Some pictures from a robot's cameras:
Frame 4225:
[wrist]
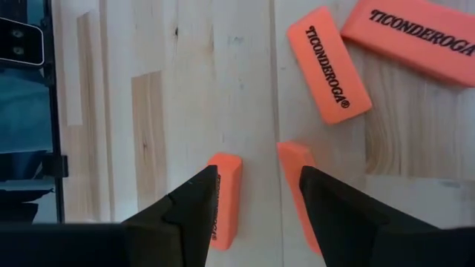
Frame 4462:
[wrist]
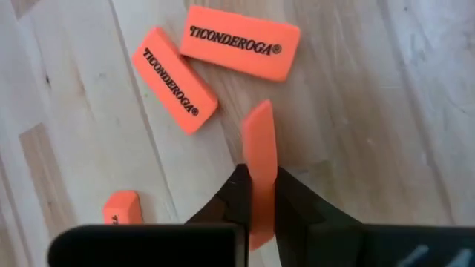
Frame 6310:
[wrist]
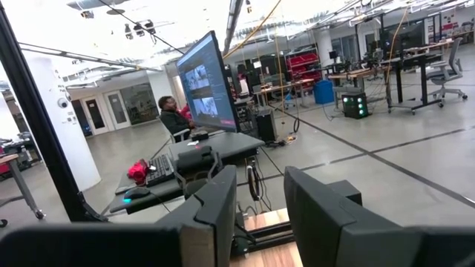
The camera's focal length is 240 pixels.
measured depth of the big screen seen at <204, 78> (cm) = 119.2
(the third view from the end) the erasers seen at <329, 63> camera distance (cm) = 11.3
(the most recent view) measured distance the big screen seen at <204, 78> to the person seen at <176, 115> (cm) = 231.9
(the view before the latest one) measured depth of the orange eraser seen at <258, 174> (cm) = 9.0
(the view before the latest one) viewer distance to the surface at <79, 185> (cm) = 16.7
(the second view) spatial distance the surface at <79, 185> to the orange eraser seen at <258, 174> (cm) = 14.3
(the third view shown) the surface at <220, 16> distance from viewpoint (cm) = 487.2
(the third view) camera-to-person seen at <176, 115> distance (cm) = 340.3
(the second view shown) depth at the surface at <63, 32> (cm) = 15.4
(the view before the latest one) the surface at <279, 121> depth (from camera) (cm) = 10.9
